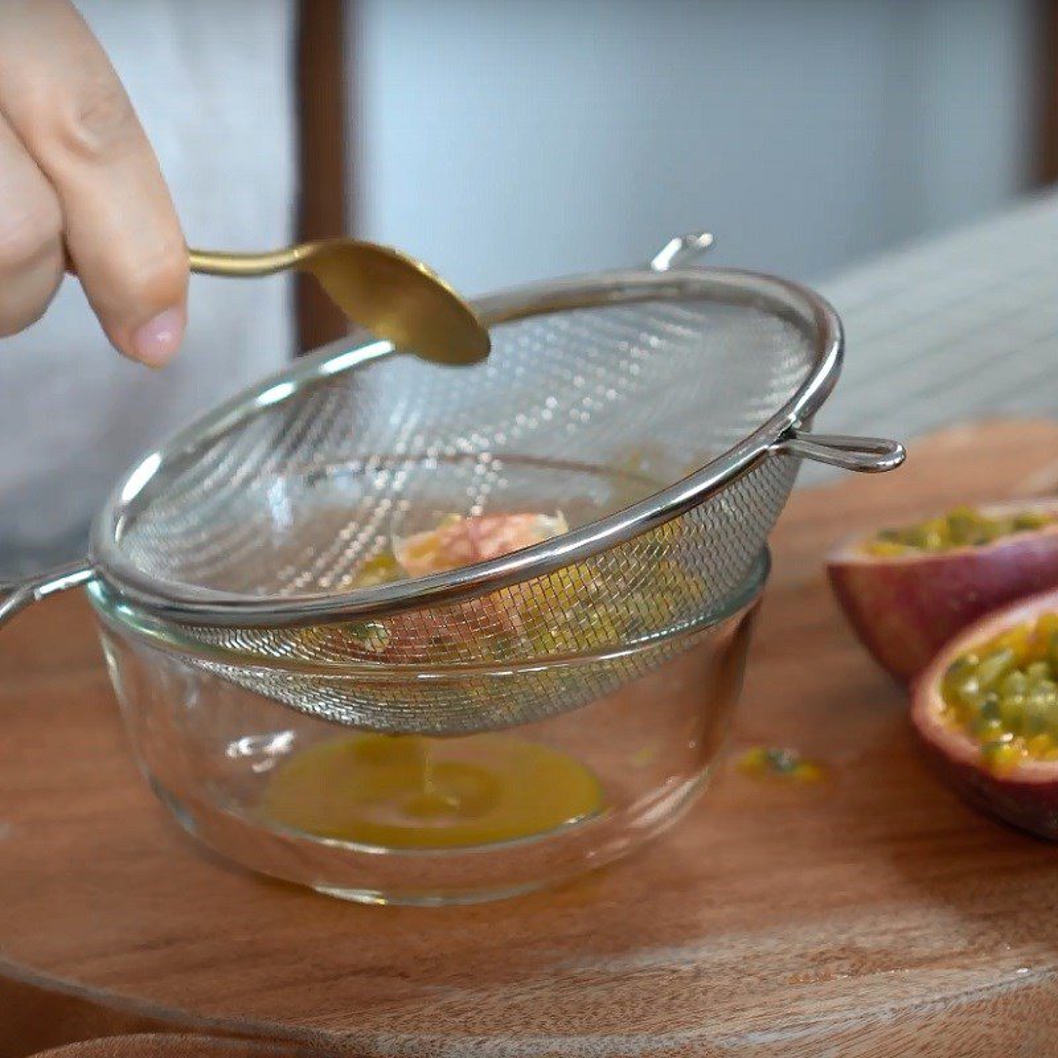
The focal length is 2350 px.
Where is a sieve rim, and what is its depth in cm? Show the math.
Location: (513, 564)
Edge pixels: (95, 574), (841, 331)
Span in pixels = sqrt((841 - 95)^2 + (574 - 331)^2) = 785 px
True span: about 13.5 cm
Depth = focal length * true span / span in pixels = 2350 * 13.5 / 785 = 40.4 cm
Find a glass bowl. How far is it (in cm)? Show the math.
Location: (427, 780)
Edge pixels: (147, 770), (713, 759)
Span in pixels = sqrt((713 - 147)^2 + (770 - 759)^2) = 566 px
True span: about 9.9 cm
Depth = focal length * true span / span in pixels = 2350 * 9.9 / 566 = 41.1 cm
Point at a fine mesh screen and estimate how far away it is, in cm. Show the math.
Location: (489, 456)
Edge pixels: (146, 573), (807, 377)
Span in pixels = sqrt((807 - 146)^2 + (573 - 377)^2) = 689 px
True span: about 14.3 cm
Depth = focal length * true span / span in pixels = 2350 * 14.3 / 689 = 48.8 cm
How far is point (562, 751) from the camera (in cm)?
42.3
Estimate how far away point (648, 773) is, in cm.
41.3
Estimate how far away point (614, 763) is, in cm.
41.7
